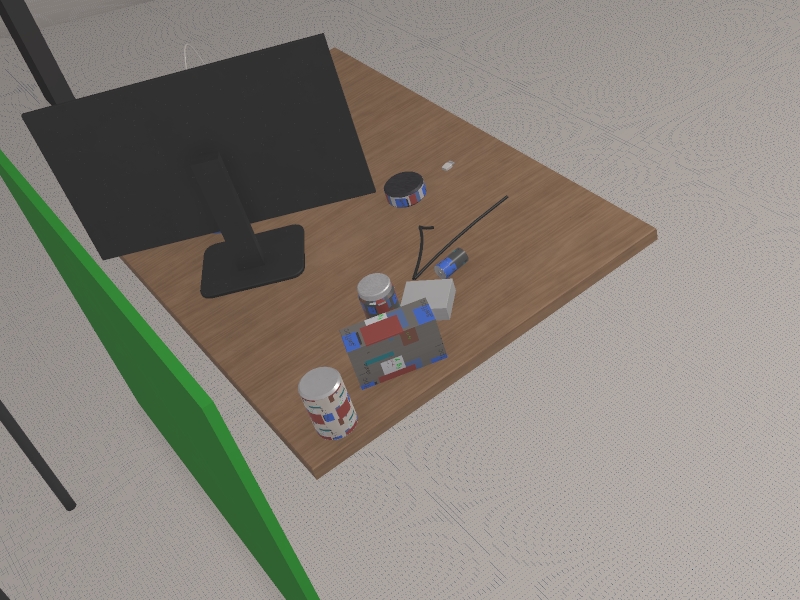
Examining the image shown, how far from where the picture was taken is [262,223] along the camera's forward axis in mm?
2375

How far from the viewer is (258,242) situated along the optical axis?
7.353 ft

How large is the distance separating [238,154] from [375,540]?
0.955 metres

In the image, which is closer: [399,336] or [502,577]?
[399,336]

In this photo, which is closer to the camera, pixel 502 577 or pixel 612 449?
pixel 502 577

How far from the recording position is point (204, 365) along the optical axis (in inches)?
122.06

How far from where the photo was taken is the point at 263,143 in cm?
208.9

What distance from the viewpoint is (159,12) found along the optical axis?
4.905 metres

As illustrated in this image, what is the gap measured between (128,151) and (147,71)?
2573mm

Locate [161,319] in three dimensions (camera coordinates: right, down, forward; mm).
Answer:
(-712, 58, 3300)

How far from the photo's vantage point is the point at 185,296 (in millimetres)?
2255

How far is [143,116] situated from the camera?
2033mm

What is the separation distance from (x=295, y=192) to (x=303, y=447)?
0.551 metres

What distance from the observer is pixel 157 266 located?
2.356 metres

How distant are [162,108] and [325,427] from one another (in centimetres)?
66.9

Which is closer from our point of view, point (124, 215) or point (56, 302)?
point (124, 215)

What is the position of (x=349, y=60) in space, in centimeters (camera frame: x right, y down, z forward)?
(-12.8, -60.6, 280.0)

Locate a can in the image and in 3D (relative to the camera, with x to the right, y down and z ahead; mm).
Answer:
[328, 403], at (-116, 168, 1800)
